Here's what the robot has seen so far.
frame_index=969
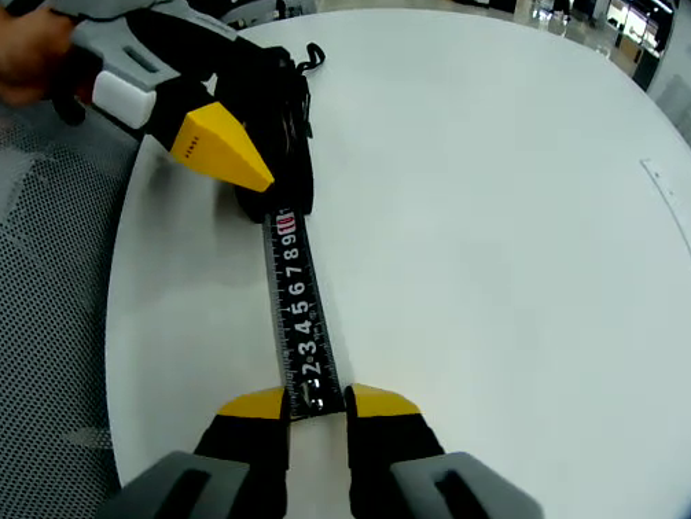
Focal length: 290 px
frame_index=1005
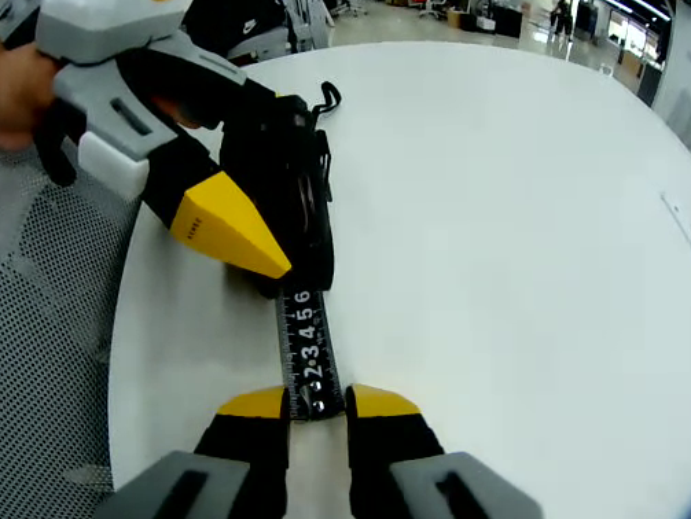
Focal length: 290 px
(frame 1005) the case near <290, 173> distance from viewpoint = 0.124m
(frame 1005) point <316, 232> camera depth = 0.134m
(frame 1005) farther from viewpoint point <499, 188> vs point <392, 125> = point <392, 125>
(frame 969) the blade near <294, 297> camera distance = 0.131m
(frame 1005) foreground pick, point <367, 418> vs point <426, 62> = point <367, 418>
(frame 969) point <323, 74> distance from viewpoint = 0.252m
